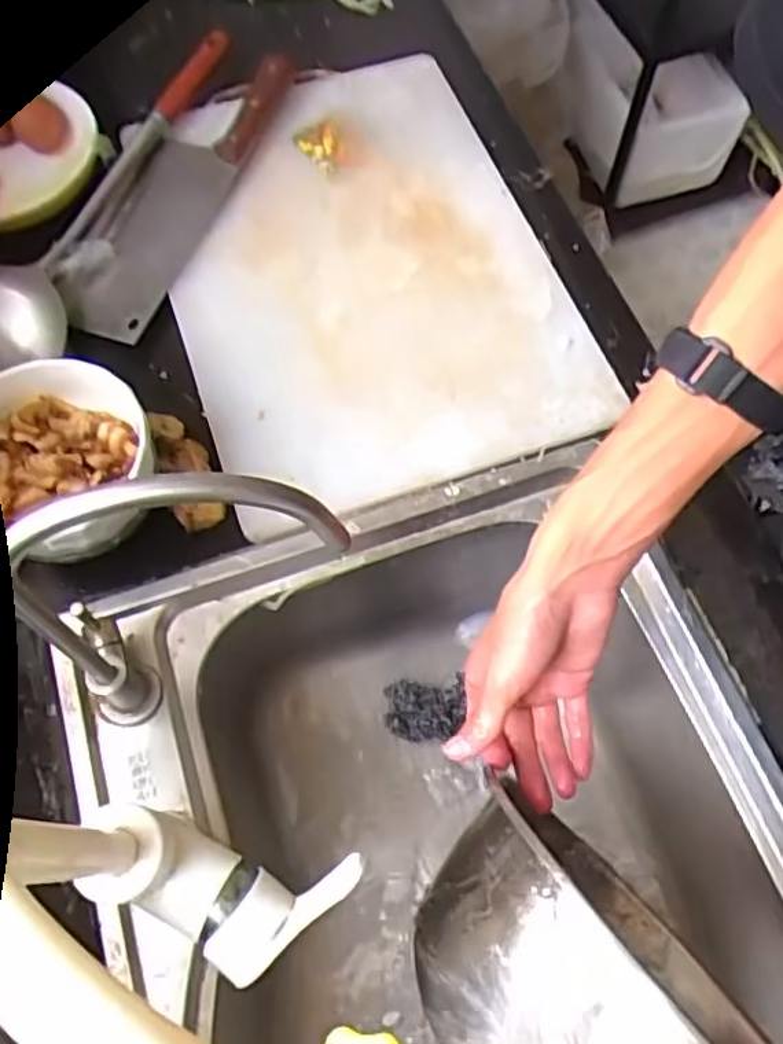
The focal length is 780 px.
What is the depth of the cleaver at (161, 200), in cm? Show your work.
Edges: (267, 56), (86, 333)
Real span ≈ 29.4 cm
Span in pixels = √((267 - 86)² + (333 - 56)²) = 331 px
Depth = focal length · real span / span in pixels = 780 · 29.4 / 331 = 69.3 cm
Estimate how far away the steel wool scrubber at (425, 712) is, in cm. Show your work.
Edges: (386, 708), (466, 708)
Real span ≈ 6.8 cm
Span in pixels = 466 - 386 = 80 px
Depth = focal length · real span / span in pixels = 780 · 6.8 / 80 = 66.3 cm
